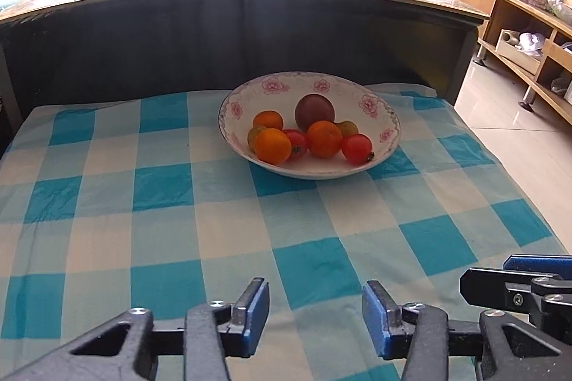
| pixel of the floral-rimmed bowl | (375, 104) |
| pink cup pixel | pink cup not visible |
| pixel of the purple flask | not in view |
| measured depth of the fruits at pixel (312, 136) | 12.7 inches |
